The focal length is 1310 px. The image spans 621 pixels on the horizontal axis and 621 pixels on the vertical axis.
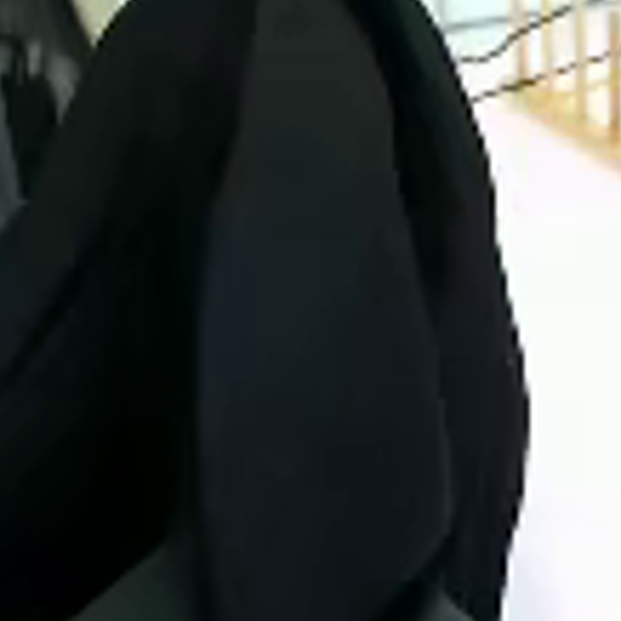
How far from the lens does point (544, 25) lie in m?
1.06

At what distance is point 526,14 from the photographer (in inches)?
42.51

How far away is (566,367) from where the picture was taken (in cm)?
70.0

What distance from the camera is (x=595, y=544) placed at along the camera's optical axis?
0.58 metres

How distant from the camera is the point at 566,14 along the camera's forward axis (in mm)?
1099

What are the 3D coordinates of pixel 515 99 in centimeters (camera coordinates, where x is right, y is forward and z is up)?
(15.3, 99.5, 15.8)

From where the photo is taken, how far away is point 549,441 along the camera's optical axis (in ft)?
2.13

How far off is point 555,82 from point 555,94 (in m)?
0.02

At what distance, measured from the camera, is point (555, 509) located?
23.87 inches

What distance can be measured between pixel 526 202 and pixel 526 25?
0.26 m

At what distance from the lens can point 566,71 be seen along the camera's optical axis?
3.328ft

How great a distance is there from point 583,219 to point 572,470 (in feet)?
0.82

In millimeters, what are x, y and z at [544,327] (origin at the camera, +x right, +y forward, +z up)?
(130, 736, -10)

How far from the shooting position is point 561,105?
37.93 inches

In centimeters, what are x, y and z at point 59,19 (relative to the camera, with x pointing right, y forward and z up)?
(-20.2, 106.1, 23.4)
